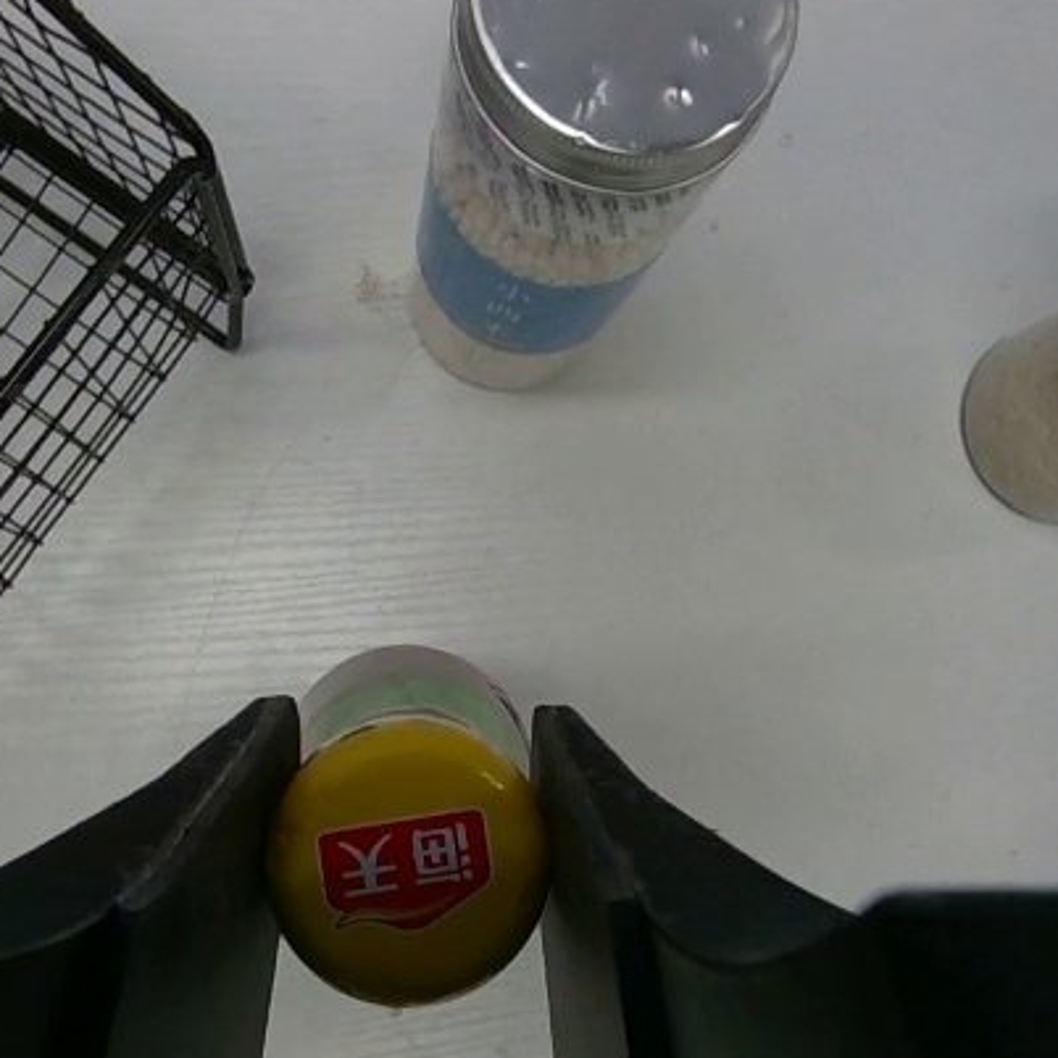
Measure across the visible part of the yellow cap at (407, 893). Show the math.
Real size: about 3.2 cm
Edges: (407, 722), (407, 1004)
Size in pixels = 1004 - 722 = 282 px
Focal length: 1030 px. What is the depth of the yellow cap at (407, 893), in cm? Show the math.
Distance = focal length * real size / size in pixels = 1030 * 3.2 / 282 = 11.7 cm
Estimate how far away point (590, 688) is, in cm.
30.9
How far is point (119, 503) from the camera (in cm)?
29.9
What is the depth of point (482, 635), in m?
0.31
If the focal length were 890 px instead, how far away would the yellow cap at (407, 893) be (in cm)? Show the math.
Distance = focal length * real size / size in pixels = 890 * 3.2 / 282 = 10.1 cm
